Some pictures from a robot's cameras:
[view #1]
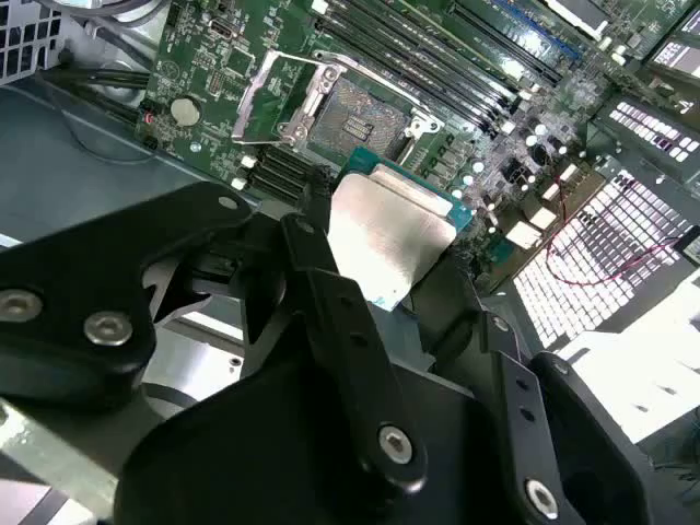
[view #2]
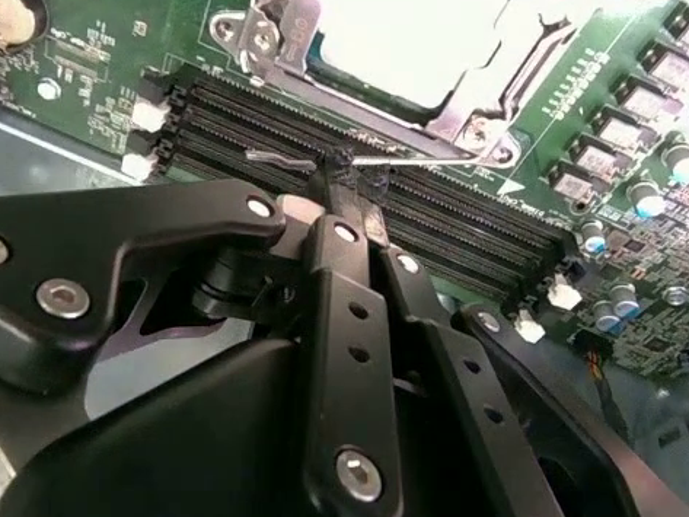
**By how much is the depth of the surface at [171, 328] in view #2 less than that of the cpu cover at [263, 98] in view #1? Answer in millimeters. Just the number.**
201

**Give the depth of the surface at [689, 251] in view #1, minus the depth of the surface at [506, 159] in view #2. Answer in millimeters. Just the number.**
36

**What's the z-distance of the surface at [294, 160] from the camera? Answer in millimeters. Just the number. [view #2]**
192

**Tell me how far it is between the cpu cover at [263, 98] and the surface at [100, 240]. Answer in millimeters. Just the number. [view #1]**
257

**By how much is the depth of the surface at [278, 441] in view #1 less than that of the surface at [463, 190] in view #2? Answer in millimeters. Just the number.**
132

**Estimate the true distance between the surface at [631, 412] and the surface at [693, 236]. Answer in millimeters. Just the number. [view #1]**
413

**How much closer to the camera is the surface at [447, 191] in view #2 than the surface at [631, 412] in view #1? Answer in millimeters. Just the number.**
339

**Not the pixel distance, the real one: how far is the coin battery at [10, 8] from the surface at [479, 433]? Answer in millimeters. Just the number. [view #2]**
178

